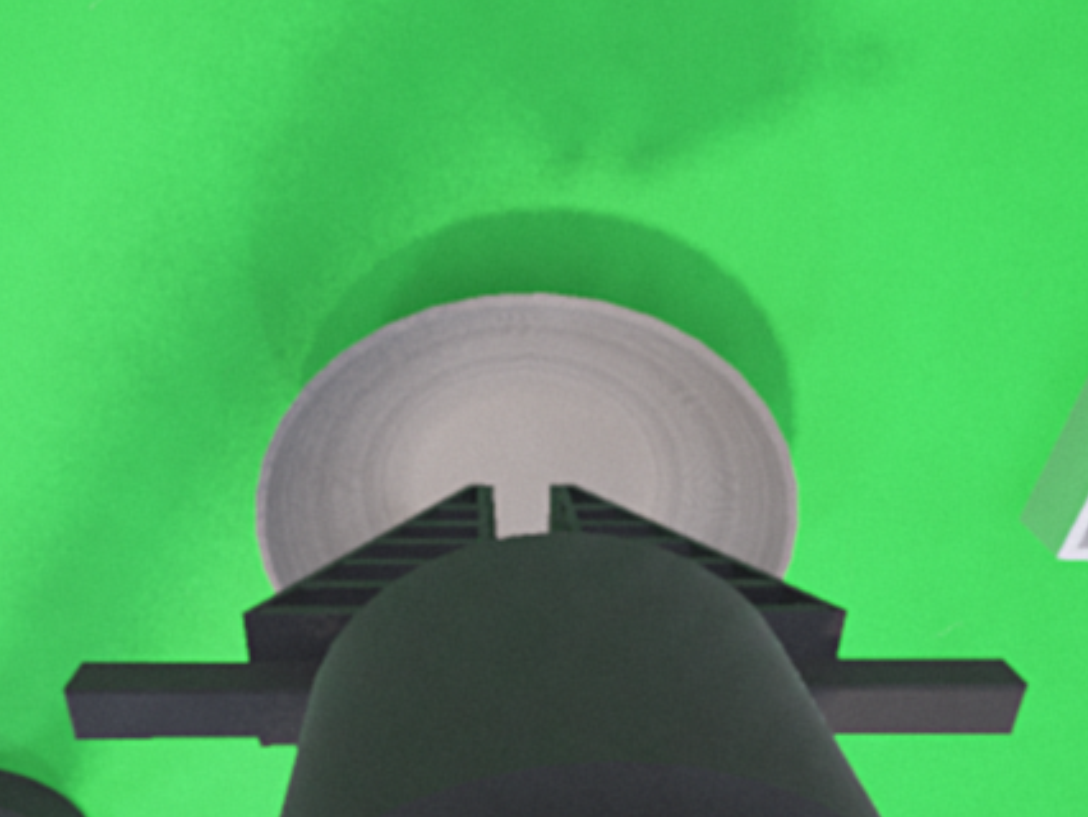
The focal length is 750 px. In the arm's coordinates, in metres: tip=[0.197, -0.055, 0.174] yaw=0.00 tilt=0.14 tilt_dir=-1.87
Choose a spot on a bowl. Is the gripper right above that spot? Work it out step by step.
Bowl: pixel (524, 432)
Going straight down, the gripper lands at: (512, 326)
Offset right in the picture ≈ 0.005 m
Offset up in the picture ≈ -0.046 m
Picture right, in the arm's axes = (cos(yaw), sin(yaw)) = (cos(0.00), sin(0.00)) = (1.000, 0.000)
Picture up, in the arm's axes = (-sin(yaw), cos(yaw)) = (0.000, 1.000)
Move = offset right · picture right + offset up · picture up = 0.005 · (1.000, 0.000) + (-0.046) · (0.000, 1.000) = (0.005, -0.046) m
Target = tip + move = (0.197, -0.055) + (0.005, -0.046) = (0.202, -0.101) m
Distance to move = √(0.005² + (-0.046)²) = 0.046 m
Lined up (within 0.02 m)? 0.046 ≥ 0.02, so no
